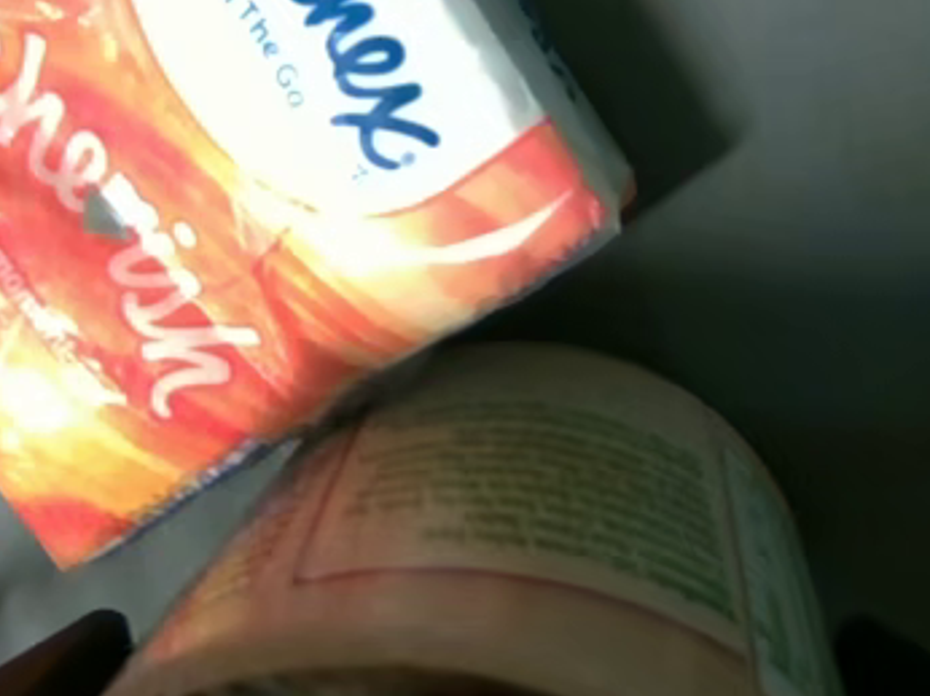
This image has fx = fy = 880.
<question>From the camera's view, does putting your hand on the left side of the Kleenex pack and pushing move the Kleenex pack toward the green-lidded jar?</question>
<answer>yes</answer>
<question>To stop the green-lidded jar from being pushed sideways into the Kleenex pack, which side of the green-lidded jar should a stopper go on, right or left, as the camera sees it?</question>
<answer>left</answer>
